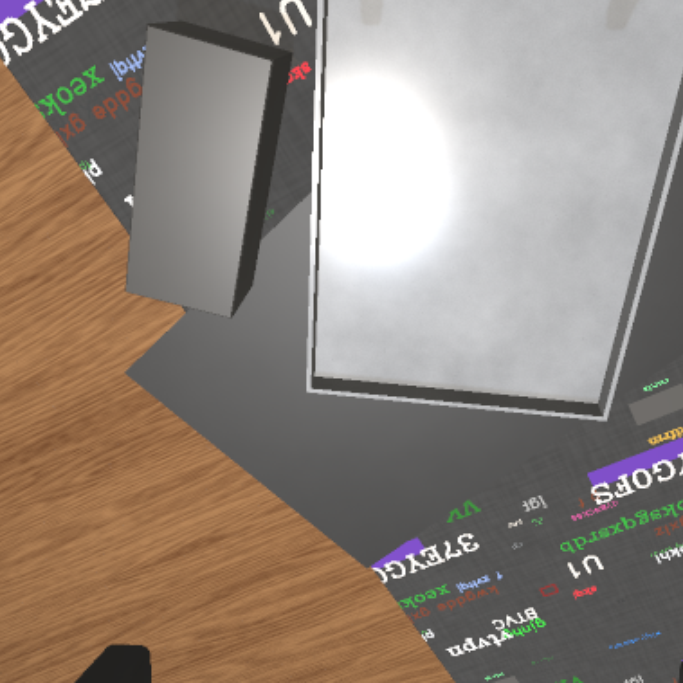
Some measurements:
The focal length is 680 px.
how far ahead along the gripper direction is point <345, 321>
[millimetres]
Around 322 millimetres.
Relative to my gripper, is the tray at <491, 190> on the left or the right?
Right.
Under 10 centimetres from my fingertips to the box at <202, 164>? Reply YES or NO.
NO.
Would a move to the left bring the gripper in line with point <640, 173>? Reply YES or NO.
NO.
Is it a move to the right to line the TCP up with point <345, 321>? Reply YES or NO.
NO.
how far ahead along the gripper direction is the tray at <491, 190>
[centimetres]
Around 29.3 centimetres.
